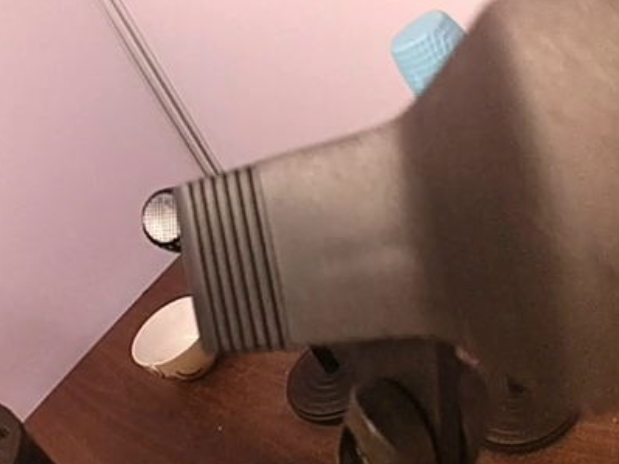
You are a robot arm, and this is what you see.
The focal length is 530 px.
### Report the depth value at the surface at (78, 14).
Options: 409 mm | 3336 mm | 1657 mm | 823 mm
823 mm

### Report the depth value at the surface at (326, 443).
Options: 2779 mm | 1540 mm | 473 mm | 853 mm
473 mm

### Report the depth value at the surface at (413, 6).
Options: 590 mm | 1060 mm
590 mm

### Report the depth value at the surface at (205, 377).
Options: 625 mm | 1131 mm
625 mm

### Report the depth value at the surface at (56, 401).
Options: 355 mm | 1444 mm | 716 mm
716 mm

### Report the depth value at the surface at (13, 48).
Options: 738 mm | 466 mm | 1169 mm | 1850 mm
738 mm

